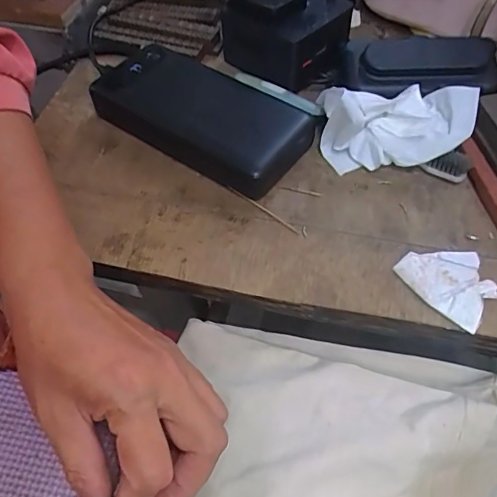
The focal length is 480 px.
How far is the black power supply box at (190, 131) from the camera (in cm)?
34.0
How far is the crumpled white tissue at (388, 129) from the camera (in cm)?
31.9
